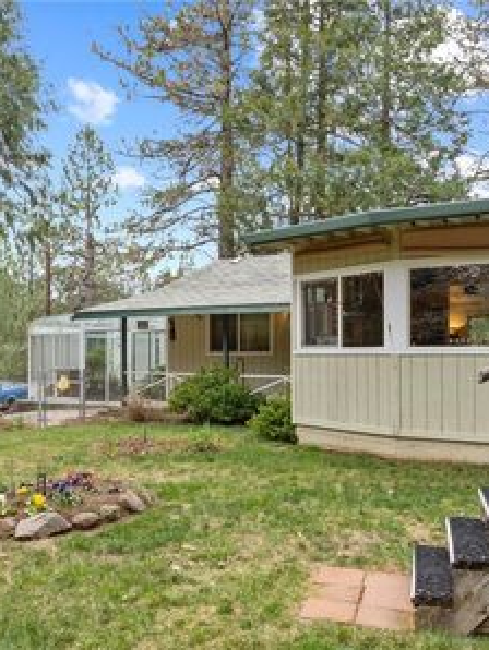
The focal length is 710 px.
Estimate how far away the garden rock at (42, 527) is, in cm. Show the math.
Endpoints: (13, 536), (68, 520)
True size ≈ 39.1 cm
Size in the image = √((68 − 13)² + (536 − 520)²) = 57 px
Distance from the camera = focal length × true size / size in the image = 710 × 39.1 / 57 = 487.0 cm
